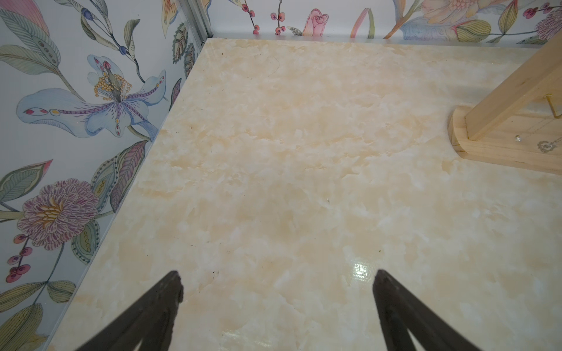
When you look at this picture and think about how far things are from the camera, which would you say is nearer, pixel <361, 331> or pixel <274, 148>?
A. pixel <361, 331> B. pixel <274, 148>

A

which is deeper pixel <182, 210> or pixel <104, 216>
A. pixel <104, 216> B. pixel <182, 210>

A

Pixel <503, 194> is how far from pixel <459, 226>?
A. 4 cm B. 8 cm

B

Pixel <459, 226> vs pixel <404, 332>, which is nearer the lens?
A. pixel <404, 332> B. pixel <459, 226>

A

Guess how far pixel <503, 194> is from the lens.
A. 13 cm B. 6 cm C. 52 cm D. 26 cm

D

